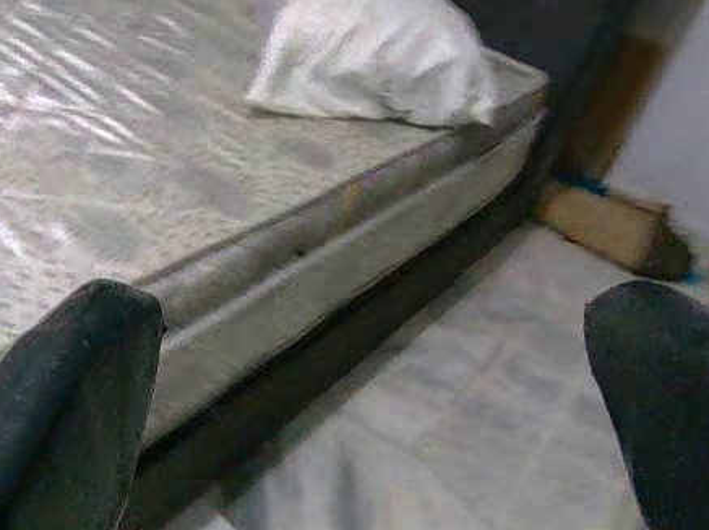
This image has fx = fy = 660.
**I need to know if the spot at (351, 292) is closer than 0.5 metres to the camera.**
no

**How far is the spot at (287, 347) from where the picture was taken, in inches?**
33.9 inches

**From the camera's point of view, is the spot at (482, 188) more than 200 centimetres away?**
no

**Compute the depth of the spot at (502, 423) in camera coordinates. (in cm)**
112.0 centimetres

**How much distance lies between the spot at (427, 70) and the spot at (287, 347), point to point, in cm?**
42.5 centimetres

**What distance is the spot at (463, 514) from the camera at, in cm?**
97.0 centimetres

